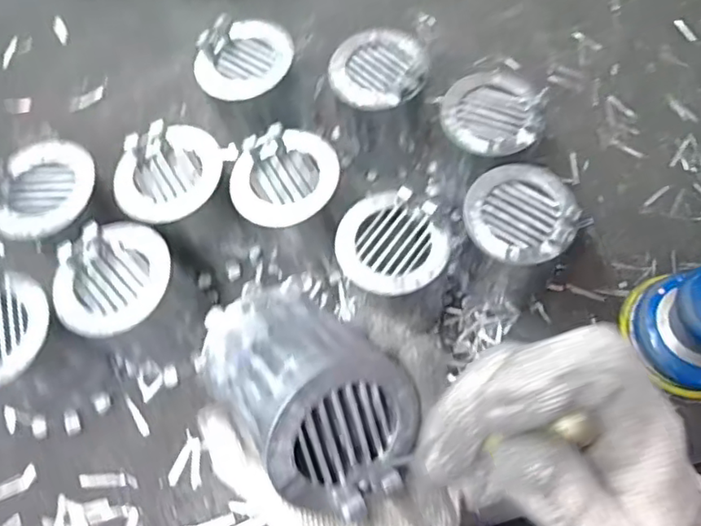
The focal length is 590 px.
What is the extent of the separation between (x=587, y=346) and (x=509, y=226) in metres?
0.274

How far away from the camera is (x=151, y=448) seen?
518 millimetres

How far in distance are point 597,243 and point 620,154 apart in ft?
0.370

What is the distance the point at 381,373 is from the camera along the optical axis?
1.016ft

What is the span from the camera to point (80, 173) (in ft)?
1.664

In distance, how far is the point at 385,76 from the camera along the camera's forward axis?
1.727ft

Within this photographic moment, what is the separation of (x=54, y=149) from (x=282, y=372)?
347mm

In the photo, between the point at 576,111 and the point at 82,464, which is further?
the point at 576,111

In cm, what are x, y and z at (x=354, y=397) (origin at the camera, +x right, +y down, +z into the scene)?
(0.3, 7.0, 30.9)

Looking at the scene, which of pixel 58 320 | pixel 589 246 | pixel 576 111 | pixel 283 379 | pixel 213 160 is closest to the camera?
pixel 283 379

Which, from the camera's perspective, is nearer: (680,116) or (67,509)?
(67,509)

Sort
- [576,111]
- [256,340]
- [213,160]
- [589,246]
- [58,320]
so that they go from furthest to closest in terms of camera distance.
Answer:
[576,111] → [589,246] → [213,160] → [58,320] → [256,340]

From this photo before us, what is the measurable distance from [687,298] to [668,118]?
0.259 meters

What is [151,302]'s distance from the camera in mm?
459

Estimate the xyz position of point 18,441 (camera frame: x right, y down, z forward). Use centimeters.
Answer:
(-28.4, 15.4, 53.3)

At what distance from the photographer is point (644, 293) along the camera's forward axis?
0.519 meters

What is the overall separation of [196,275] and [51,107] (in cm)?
29.3

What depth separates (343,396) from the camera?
30.5 cm

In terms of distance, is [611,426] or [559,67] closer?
[611,426]

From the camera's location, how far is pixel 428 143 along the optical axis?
61.9 cm

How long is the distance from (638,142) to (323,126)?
0.336 meters

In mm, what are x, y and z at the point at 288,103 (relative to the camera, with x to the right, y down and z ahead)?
(-58, -154, 576)

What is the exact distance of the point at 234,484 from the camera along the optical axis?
33.2cm
